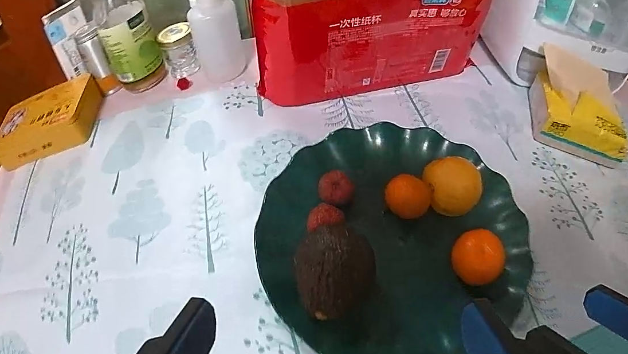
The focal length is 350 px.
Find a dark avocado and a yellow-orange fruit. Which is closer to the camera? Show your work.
Dark avocado: pixel (334, 271), depth ≈ 23.6 cm
Yellow-orange fruit: pixel (452, 185), depth ≈ 29.0 cm
Comparison: 23.6 < 29.0
Answer: dark avocado
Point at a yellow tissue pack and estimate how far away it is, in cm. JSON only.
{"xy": [580, 107], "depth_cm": 33.1}
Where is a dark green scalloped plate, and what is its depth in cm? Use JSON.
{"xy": [405, 349], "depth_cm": 25.0}
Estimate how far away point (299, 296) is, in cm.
25.2
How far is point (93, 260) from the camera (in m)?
0.294
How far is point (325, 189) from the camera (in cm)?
30.8
